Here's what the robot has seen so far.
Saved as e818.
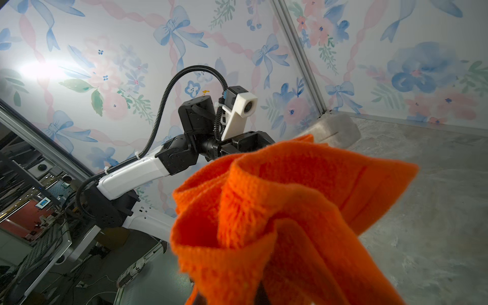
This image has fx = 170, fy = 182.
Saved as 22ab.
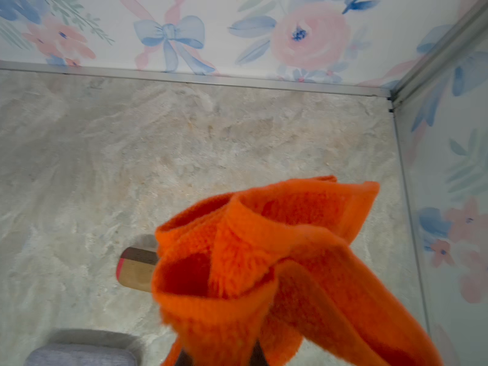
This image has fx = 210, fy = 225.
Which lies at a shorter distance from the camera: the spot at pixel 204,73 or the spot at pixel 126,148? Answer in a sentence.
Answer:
Pretty sure it's the spot at pixel 126,148.
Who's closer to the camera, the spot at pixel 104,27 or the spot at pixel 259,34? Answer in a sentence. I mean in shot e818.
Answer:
The spot at pixel 104,27 sits closer.
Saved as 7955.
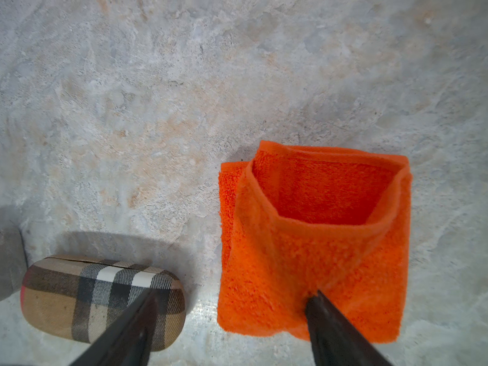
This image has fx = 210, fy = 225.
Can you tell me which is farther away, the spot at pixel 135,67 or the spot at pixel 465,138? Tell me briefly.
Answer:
Probably the spot at pixel 135,67.
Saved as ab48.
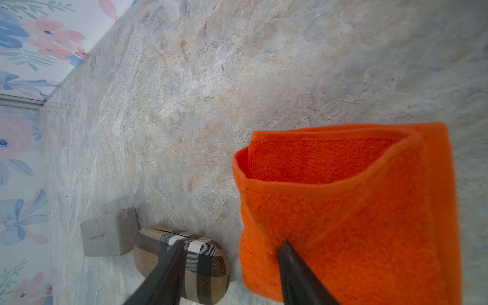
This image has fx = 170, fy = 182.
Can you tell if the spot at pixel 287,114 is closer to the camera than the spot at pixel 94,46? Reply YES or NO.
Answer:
YES
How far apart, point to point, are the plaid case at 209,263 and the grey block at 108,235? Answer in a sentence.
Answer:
They're about 21.8 centimetres apart.
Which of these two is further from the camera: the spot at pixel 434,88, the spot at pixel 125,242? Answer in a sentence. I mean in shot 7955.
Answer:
The spot at pixel 125,242 is further.
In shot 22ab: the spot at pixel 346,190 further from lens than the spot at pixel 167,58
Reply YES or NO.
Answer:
NO
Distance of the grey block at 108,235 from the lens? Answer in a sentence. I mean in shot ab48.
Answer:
I'd say 29.1 centimetres.
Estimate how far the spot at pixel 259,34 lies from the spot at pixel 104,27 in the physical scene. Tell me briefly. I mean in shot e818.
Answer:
55.6 centimetres
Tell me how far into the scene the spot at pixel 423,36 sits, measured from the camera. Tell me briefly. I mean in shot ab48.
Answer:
11.7 centimetres from the camera.
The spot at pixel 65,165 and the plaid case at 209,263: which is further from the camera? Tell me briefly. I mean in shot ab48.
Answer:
The spot at pixel 65,165.
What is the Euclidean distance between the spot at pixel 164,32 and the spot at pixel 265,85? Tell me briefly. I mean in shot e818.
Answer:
Looks like 44.2 centimetres.
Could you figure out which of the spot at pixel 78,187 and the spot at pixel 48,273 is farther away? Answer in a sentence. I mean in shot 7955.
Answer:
The spot at pixel 78,187 is further.
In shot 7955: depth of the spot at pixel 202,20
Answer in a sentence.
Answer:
I'd say 18.6 centimetres.
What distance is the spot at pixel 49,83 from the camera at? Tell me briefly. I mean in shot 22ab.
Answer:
Approximately 43.6 centimetres.
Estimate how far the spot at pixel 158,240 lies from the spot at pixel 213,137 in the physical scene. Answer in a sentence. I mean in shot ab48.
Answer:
The distance is about 14.4 centimetres.
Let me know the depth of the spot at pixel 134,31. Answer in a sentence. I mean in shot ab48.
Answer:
It's roughly 30.0 centimetres from the lens.
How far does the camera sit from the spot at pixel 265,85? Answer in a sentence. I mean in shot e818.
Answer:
I'd estimate 78.0 centimetres.
